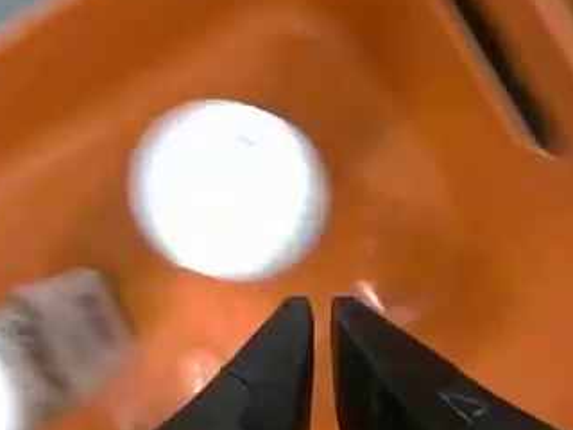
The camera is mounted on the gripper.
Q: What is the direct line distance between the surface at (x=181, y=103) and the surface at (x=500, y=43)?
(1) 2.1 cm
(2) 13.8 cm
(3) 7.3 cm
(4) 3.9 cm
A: (2)
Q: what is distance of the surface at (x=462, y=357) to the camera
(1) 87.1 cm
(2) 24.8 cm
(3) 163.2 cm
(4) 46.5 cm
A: (2)
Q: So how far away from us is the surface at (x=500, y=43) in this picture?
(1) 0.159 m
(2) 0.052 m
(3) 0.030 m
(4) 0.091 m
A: (1)
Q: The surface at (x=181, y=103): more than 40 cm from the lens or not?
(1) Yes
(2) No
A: (2)
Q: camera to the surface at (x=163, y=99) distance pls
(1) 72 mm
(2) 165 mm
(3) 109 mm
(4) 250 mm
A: (4)
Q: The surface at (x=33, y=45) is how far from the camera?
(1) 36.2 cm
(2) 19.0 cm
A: (2)
